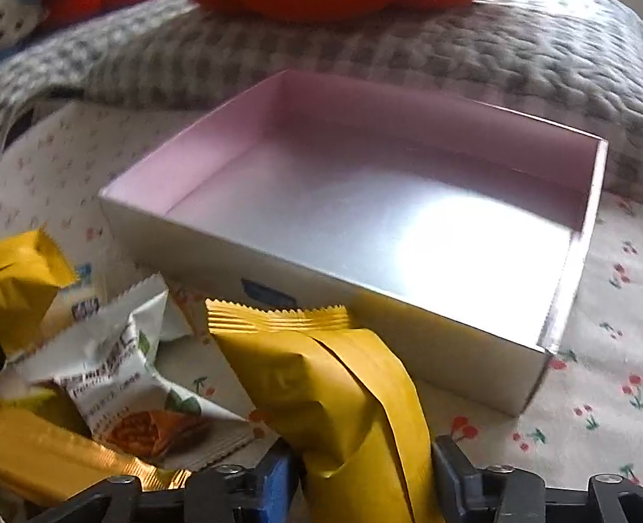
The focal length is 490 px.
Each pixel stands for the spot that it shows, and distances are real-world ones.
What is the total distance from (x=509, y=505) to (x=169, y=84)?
0.48 m

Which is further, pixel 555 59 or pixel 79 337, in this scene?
pixel 555 59

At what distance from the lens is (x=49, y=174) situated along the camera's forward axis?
0.42 m

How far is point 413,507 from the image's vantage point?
10.8 centimetres

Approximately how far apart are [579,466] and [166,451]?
0.559 feet

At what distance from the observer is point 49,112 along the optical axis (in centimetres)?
50.7

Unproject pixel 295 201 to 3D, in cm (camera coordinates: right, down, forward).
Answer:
(-1.7, -3.9, 32.1)

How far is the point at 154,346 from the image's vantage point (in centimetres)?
21.2

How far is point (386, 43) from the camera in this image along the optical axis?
38.0 cm

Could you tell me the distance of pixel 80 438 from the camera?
0.488ft

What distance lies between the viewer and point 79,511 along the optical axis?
7.3 centimetres

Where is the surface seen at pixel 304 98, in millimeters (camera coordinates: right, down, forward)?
(-16, -135, 394)

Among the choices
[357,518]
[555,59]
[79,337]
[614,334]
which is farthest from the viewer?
[555,59]

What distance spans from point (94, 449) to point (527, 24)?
1.508 feet

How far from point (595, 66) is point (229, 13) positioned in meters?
0.34

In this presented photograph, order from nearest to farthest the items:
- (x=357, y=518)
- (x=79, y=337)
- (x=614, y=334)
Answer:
(x=357, y=518), (x=79, y=337), (x=614, y=334)

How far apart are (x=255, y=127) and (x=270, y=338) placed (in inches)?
11.18

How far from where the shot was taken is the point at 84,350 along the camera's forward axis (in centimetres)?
19.1

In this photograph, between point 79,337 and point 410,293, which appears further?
point 410,293

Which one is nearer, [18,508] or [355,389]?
[355,389]

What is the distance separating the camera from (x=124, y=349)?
0.18 m

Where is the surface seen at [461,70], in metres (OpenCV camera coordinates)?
(0.103, -0.150, 0.350)

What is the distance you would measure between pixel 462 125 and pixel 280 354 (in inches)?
10.58
